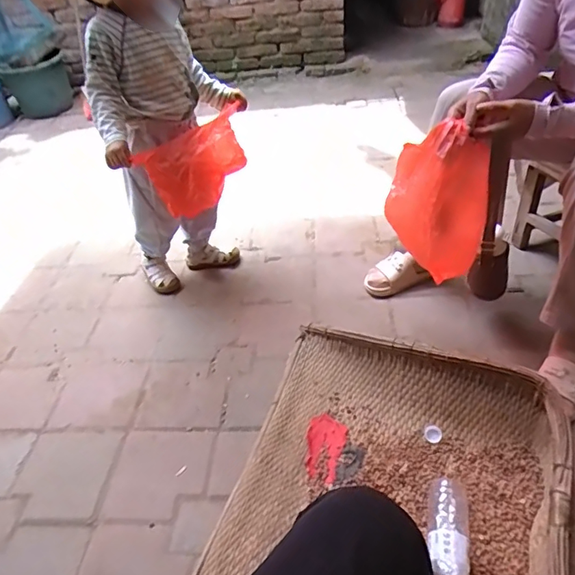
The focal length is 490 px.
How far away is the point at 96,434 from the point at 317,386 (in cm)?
50.3

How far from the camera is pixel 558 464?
32.33 inches

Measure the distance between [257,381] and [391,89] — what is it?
209.4 centimetres

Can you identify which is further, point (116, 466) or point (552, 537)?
point (116, 466)

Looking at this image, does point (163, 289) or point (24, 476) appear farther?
point (163, 289)

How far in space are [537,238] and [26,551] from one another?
58.48 inches

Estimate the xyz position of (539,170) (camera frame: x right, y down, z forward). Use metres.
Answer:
(0.676, -0.313, 1.319)

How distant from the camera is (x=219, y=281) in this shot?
1.507 meters

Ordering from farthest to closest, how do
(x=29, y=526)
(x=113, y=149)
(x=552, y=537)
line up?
(x=113, y=149)
(x=29, y=526)
(x=552, y=537)

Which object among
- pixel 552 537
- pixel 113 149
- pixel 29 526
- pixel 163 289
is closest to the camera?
pixel 552 537

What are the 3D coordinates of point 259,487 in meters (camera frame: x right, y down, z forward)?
(-0.052, 0.373, 0.916)

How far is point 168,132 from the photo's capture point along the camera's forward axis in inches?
49.11

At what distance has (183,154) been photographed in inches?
48.18

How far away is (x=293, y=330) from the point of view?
129.9 centimetres

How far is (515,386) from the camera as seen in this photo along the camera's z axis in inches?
36.79

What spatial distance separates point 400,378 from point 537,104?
1.918ft

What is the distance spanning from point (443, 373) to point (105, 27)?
1036mm

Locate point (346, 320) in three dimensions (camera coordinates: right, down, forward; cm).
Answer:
(15.9, 9.0, 133.5)

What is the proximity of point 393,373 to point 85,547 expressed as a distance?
679 millimetres

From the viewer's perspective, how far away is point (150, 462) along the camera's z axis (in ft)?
3.383

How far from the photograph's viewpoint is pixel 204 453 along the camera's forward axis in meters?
1.029

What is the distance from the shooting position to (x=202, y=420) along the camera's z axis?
110.9cm
